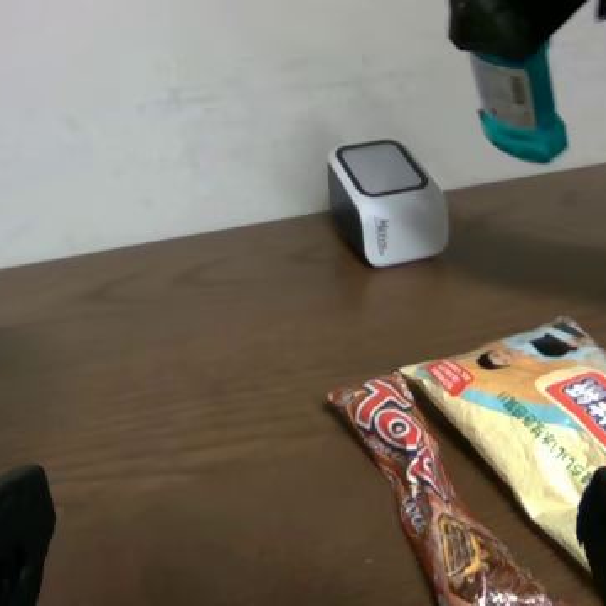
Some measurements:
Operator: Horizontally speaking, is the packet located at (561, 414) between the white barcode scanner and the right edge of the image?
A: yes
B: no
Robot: A
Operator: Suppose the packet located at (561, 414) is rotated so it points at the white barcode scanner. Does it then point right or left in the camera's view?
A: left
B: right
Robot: A
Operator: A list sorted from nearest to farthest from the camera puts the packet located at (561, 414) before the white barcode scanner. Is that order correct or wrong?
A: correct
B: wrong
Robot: A
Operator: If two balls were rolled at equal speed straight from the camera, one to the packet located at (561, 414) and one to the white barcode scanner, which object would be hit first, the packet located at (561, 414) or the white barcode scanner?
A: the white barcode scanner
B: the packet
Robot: B
